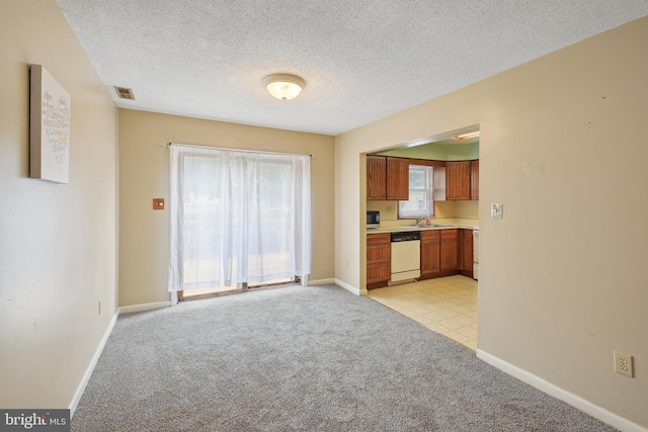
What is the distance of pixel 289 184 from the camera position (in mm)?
4520

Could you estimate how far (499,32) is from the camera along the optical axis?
6.32 ft

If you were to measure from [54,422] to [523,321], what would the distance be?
3.06 metres

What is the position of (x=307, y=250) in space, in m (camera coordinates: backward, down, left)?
(-4.62, 0.55, 0.26)

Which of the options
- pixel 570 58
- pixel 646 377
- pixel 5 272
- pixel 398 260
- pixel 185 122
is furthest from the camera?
pixel 398 260

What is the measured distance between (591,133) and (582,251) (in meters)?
0.79

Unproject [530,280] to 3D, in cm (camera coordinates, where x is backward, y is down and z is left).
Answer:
(-227, 50, -160)

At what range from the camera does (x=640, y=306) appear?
1.73 meters

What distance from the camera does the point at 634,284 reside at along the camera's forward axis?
5.75 ft

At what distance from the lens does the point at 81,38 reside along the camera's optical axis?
81.5 inches

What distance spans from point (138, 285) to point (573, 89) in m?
4.73

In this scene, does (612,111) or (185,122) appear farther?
(185,122)

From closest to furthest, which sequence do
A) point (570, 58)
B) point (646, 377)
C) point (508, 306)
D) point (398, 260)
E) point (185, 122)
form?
point (646, 377) → point (570, 58) → point (508, 306) → point (185, 122) → point (398, 260)

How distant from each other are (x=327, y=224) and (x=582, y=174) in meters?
3.41

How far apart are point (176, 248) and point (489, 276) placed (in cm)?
360

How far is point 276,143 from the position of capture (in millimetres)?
4461

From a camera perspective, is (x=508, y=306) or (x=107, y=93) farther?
(x=107, y=93)

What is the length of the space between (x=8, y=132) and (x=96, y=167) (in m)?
1.51

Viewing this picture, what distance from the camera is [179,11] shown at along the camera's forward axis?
175 centimetres

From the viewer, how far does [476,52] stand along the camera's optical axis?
2.17m

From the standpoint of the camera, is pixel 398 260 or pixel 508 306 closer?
pixel 508 306

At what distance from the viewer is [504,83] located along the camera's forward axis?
8.03 feet

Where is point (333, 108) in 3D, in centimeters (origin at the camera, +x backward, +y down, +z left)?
(-350, -129, -12)
